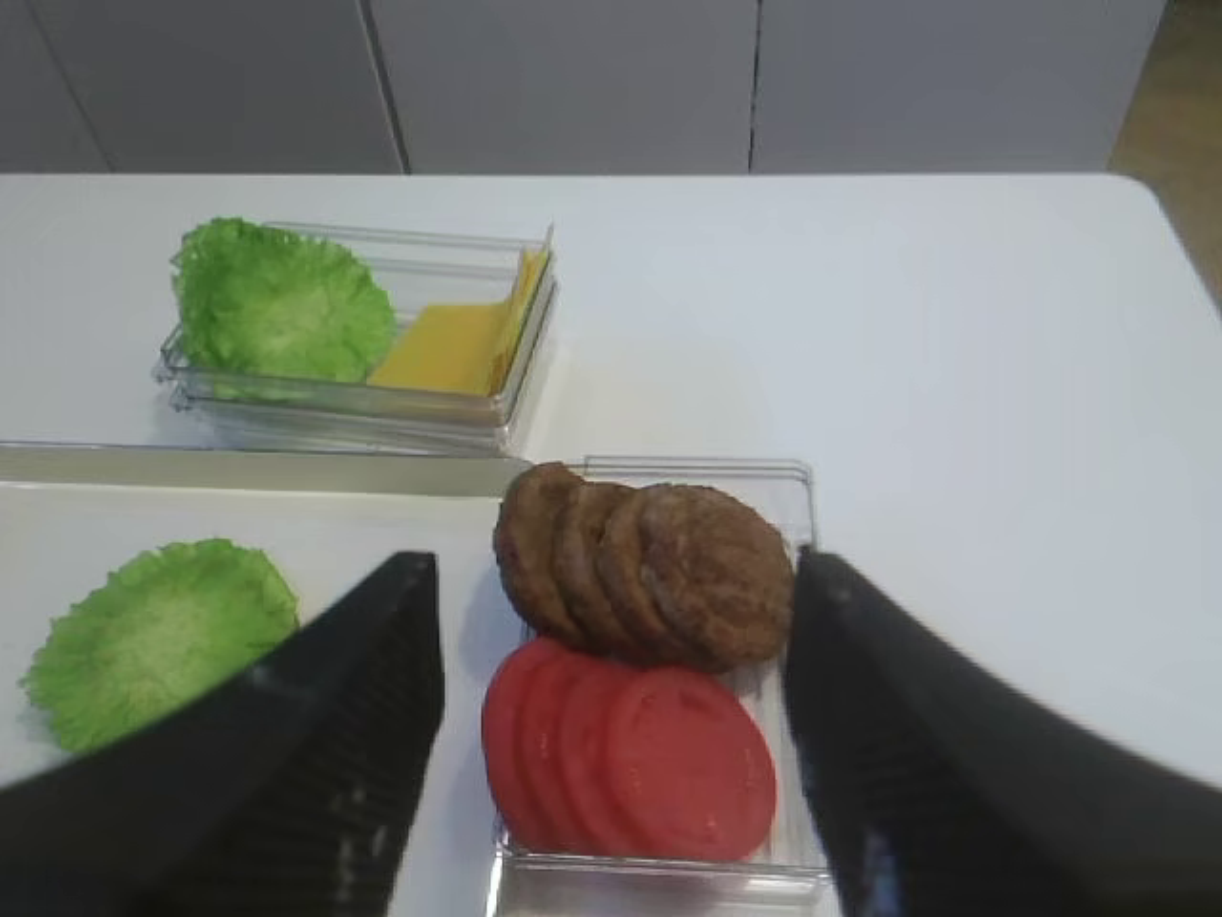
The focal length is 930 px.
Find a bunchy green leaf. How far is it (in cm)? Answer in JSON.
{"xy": [188, 612], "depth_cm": 45.4}
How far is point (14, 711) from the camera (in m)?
0.444
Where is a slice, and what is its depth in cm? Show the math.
Pixel: (690, 763)
Endpoints: (691, 673), (691, 858)
Span in pixels = 858 - 673 = 185 px
Physical span ≈ 7.8 cm
Depth = focal length · physical span / span in pixels = 930 · 7.8 / 185 = 39.2 cm
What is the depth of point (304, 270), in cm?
56.5
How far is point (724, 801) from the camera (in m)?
0.378
